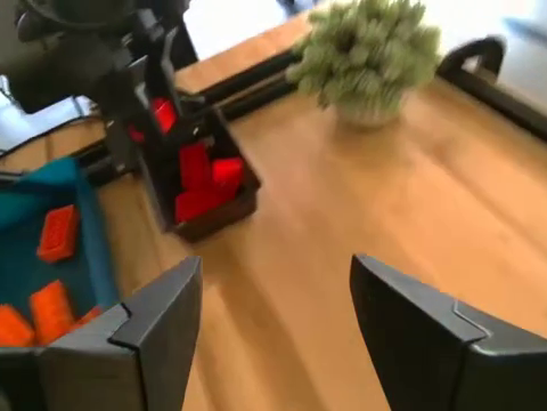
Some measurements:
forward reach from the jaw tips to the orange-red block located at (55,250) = 28 centimeters
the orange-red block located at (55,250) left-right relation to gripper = Left
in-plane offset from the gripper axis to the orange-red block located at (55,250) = 23 centimeters to the left / 14 centimeters down
